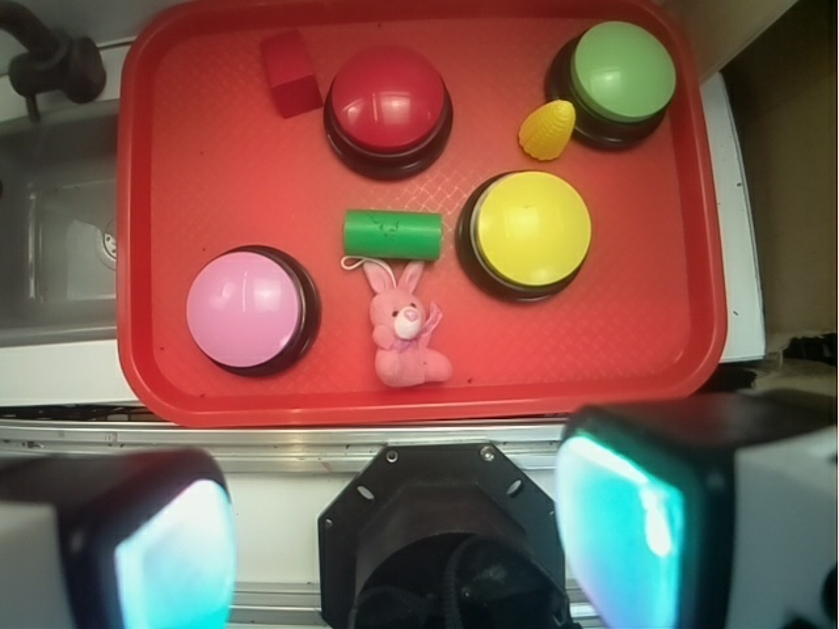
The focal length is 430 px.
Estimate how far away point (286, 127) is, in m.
0.299
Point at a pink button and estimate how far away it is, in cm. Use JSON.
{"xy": [245, 309], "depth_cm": 26.1}
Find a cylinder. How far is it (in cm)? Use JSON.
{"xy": [393, 236], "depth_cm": 27.1}
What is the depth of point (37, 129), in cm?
29.7
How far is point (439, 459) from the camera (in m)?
0.267
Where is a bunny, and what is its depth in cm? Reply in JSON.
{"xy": [404, 329], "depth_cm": 26.6}
